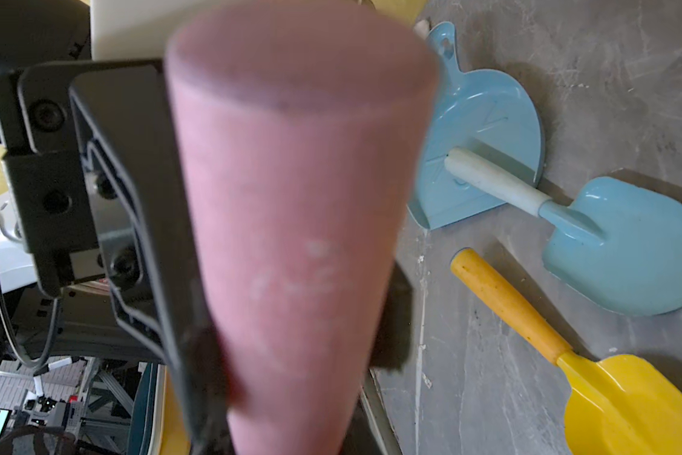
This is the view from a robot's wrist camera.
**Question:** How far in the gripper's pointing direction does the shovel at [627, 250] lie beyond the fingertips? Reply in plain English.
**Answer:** Approx. 0.161 m.

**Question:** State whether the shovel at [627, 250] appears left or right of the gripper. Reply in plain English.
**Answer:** It's right for the shovel at [627, 250].

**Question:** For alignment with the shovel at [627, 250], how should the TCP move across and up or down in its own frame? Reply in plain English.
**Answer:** The gripper should go 0.221 m right and 0.059 m down.

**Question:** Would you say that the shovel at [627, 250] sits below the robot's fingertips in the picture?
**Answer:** No.

